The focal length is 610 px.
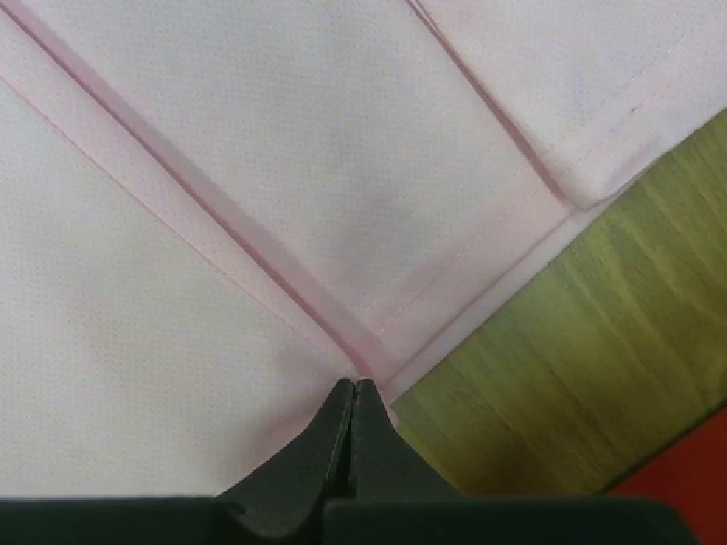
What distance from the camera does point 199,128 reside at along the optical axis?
0.495ft

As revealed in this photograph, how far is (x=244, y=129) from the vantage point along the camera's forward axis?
151mm

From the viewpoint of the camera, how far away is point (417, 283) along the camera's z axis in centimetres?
16.2

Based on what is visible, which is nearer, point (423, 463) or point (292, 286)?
point (423, 463)

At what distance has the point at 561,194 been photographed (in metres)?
0.157

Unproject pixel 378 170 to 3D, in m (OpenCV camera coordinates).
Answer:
(0.004, -0.025, 0.155)

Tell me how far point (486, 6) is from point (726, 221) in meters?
0.086

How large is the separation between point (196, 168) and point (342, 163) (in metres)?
0.036

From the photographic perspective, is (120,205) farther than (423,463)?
Yes

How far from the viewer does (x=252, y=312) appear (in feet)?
0.536

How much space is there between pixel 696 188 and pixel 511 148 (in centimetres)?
5.2

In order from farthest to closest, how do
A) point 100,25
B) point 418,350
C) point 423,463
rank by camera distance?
point 418,350 > point 100,25 > point 423,463

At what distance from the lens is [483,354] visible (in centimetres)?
17.0

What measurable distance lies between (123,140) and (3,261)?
4.5 centimetres

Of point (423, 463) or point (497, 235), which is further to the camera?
point (497, 235)

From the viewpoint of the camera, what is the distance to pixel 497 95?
0.151 m

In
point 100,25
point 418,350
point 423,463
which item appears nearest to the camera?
point 423,463

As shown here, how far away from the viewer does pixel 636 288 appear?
166 mm

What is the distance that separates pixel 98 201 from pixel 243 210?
0.036 meters

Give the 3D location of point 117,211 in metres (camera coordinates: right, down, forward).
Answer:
(-0.062, -0.015, 0.156)

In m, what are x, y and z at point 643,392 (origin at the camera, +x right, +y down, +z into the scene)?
(0.082, 0.035, 0.174)

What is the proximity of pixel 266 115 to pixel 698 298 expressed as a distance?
0.127 meters

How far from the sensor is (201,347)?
16.6 cm
